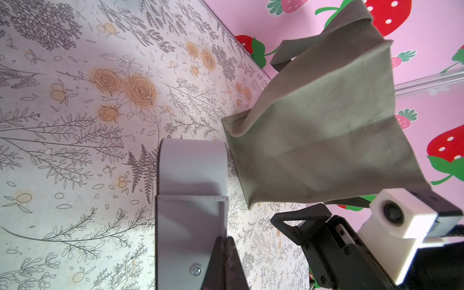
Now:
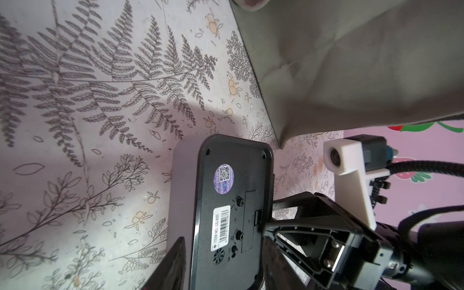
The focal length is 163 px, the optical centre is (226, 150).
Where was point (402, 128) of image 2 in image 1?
[348, 206]
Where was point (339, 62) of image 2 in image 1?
[277, 166]
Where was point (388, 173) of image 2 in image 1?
moved
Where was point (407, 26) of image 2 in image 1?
[300, 158]
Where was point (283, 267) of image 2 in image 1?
on the gripper
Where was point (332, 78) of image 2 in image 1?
[275, 172]
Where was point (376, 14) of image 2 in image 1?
[287, 150]
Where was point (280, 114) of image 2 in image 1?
[250, 187]
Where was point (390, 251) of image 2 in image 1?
moved
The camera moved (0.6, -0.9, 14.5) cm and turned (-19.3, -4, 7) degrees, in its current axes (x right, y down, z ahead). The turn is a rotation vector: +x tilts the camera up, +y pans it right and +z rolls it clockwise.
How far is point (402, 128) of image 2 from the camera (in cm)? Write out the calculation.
Match in image 1: (348, 206)
Lens distortion: small
Without the rotation = (348, 206) rotated by (19.3, 4, -7) degrees = (364, 135)
Disparity in x = 364 - 402 = -38 px
Pixels from centre = 364 - 226 = 138 px
Depth = (focal length * move right - pixels from centre * move ahead) / disparity = (163 * 0.6 - 138 * 14.5) / (-38) = (97.8 - 2001) / (-38) = -1903.2 / (-38) = 50.1 cm
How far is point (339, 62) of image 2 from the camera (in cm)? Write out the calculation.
Match in image 1: (277, 166)
Lens distortion: small, but non-square pixels can throw off triangulation
Estimated depth ~ 16.6 cm
